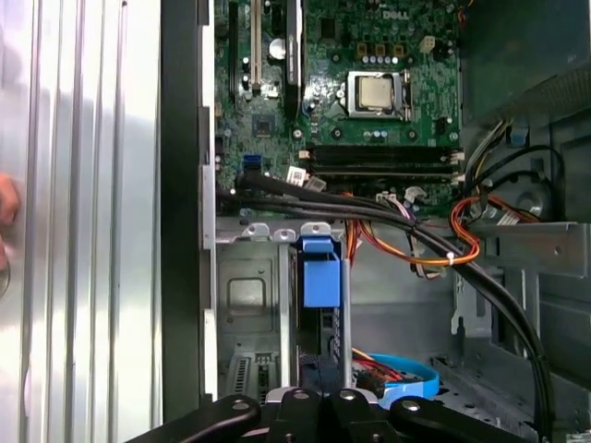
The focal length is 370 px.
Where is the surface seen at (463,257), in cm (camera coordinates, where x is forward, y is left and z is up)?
(27.3, -12.6, -2.4)

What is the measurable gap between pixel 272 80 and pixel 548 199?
12.10 inches

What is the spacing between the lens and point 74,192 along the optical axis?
0.348 m

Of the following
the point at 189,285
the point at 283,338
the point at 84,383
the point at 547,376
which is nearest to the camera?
the point at 189,285

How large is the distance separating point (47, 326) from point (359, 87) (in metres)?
0.375

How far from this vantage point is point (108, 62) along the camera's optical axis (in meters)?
0.354

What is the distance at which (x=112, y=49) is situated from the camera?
35.5 centimetres

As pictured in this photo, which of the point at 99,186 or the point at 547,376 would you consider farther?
the point at 99,186

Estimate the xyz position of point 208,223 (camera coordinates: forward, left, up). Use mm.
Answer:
(194, 47, 1)

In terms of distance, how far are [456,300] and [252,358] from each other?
0.623ft

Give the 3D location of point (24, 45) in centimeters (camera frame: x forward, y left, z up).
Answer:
(34.8, 26.1, 17.4)

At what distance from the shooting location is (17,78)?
347mm

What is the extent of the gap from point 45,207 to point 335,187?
0.277 m

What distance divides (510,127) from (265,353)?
0.338 m

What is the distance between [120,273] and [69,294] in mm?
51

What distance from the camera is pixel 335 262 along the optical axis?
210 mm

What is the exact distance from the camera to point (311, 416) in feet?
0.330

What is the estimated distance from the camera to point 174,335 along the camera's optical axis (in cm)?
18.4

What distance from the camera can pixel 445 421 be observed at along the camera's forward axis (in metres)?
0.100

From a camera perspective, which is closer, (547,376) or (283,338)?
(283,338)

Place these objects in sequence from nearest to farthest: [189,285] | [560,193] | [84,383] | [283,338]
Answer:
[189,285], [283,338], [84,383], [560,193]

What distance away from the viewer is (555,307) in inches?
12.01
